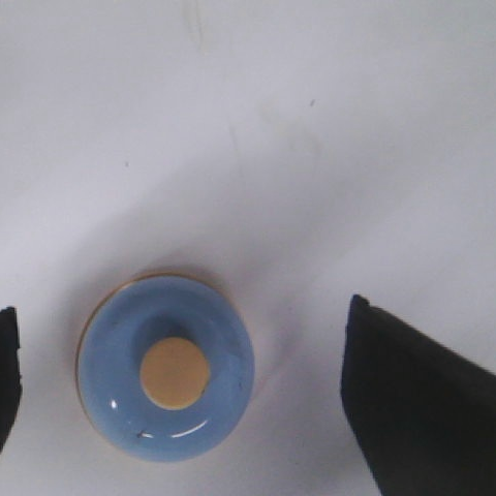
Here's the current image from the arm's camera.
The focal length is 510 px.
The real width of the bell located at (x=166, y=377) is roughly 5.7 centimetres.
The image puts the bell located at (x=166, y=377) at a depth of 15.0 centimetres.
